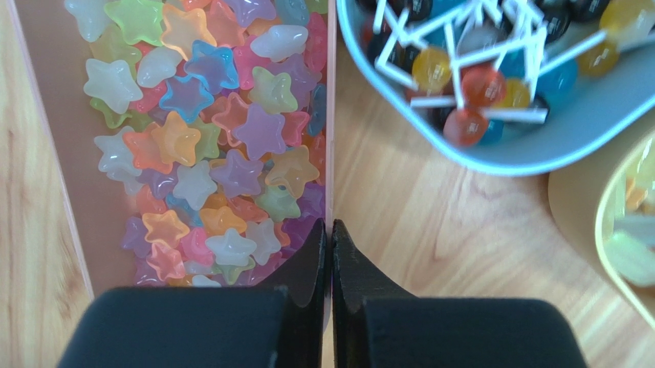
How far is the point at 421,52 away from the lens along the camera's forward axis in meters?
0.120

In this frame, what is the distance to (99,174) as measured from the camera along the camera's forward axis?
0.147 meters

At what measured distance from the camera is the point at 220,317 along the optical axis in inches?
1.24

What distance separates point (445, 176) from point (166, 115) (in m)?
0.128

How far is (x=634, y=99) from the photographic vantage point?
0.103 m

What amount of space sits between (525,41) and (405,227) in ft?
0.307

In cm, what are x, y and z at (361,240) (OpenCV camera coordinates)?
(1.5, 2.8, 17.3)

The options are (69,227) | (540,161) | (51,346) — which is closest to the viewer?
(540,161)

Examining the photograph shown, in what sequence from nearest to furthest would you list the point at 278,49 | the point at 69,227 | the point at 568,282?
1. the point at 278,49
2. the point at 568,282
3. the point at 69,227

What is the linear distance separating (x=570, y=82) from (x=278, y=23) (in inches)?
4.49

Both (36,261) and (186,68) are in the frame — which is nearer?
(186,68)

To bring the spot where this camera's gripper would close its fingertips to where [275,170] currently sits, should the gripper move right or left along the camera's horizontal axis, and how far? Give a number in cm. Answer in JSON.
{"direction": "left", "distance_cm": 2.4}

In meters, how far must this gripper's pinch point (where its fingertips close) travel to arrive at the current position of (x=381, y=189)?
0.033

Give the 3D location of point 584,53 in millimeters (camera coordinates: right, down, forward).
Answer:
(92, -49, 119)

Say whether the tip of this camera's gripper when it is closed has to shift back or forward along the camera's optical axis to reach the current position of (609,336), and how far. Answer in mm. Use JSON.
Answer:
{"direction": "forward", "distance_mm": 25}

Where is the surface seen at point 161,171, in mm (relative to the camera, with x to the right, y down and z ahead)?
(-77, -7, 149)

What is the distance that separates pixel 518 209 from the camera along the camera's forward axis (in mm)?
158

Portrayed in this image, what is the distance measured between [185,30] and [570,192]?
16.6cm

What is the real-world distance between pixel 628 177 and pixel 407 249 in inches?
4.04

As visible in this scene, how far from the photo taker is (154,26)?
0.131 m

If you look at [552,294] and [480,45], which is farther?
[552,294]

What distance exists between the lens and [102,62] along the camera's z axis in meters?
0.136

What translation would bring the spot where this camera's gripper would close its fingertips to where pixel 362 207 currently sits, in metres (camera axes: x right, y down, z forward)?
(0.016, -0.009, 0.017)

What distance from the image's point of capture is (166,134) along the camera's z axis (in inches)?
5.66

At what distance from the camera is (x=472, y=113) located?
12.4cm

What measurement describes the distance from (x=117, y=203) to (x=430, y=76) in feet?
0.489

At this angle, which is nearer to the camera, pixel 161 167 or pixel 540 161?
pixel 540 161
